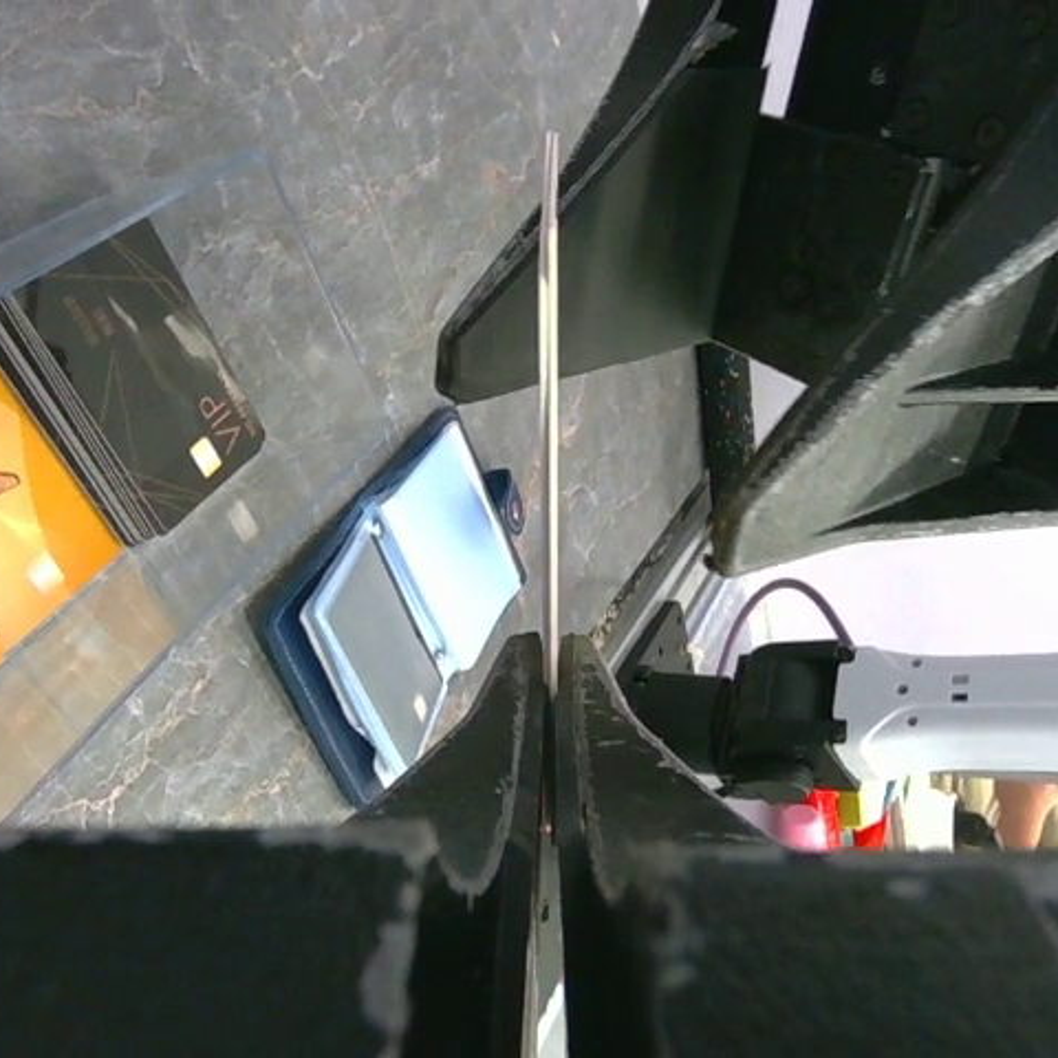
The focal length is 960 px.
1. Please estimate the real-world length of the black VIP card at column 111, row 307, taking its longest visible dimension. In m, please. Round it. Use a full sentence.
Physically, the black VIP card at column 111, row 307 is about 0.08 m in length.
